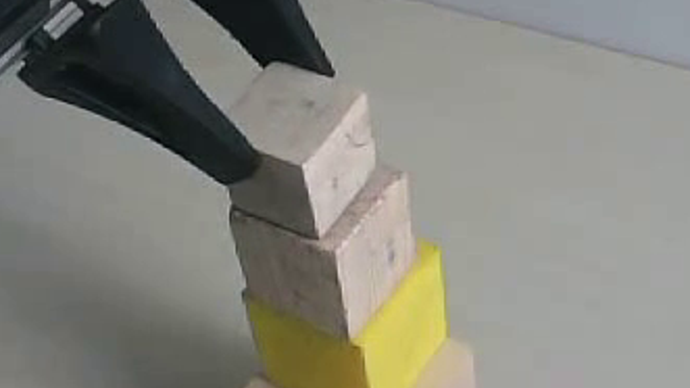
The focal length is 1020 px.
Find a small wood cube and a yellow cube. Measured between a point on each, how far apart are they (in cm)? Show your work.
Small wood cube: pixel (307, 122), depth ~ 34.9 cm
Yellow cube: pixel (359, 380), depth ~ 41.3 cm
Gap in the image plane ~ 9.7 cm
Depth gap = 41.3 - 34.9 = 6.4 cm
Straight-line distance = sqrt(gap in the image plane**2 + depth gap**2) = sqrt(9.7**2 + 6.4**2) = 11.6 cm
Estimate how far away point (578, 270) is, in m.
0.609
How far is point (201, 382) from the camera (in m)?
0.575
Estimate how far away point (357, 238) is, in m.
0.371
